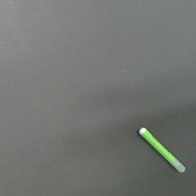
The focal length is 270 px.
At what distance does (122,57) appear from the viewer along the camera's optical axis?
539 millimetres

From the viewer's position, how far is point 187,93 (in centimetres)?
57.0

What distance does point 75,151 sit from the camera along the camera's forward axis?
0.568 metres

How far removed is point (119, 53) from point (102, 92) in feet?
0.268

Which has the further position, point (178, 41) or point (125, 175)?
point (125, 175)

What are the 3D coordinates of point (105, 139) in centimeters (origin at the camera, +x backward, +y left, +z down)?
(-57.0, -1.4, 8.5)

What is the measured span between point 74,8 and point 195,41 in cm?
23.5

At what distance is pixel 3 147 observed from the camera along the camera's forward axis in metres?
0.546

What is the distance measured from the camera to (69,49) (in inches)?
20.54

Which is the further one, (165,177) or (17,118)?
(165,177)

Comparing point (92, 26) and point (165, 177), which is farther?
point (165, 177)

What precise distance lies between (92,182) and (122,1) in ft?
1.213

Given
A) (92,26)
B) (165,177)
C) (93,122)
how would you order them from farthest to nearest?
(165,177) → (93,122) → (92,26)

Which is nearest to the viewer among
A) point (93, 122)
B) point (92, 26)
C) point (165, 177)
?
point (92, 26)

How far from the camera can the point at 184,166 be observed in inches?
23.82

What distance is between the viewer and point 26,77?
1.713ft

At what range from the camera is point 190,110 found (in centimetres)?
57.9

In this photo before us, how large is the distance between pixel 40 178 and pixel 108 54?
0.294 metres

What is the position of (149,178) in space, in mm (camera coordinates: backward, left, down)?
(-602, -109, 172)

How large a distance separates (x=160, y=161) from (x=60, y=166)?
0.689 ft

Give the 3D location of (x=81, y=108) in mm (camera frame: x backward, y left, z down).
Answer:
(-550, 34, 21)

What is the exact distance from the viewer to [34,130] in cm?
54.7

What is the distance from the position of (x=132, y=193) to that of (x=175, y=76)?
0.868ft
